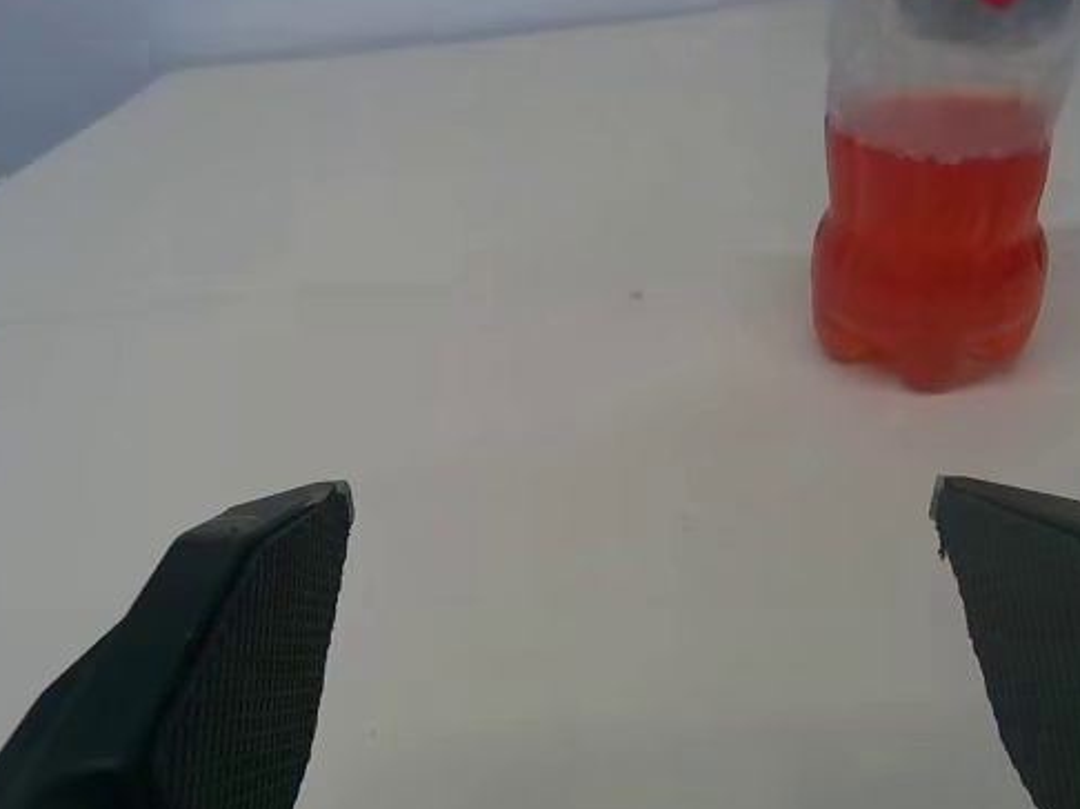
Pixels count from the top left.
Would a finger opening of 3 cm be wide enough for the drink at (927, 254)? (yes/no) no
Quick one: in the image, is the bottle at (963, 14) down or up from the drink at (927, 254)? up
